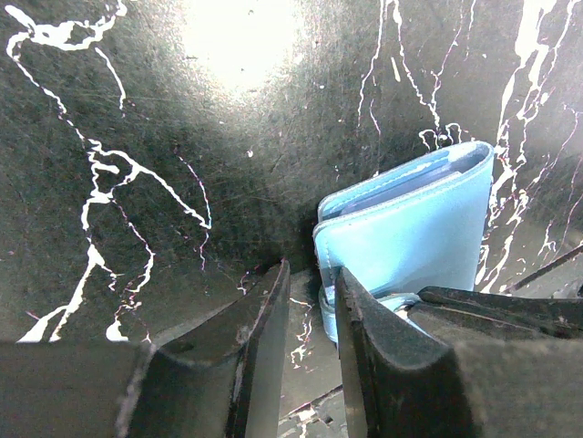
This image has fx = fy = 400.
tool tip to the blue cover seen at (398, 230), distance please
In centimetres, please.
3.6 centimetres.
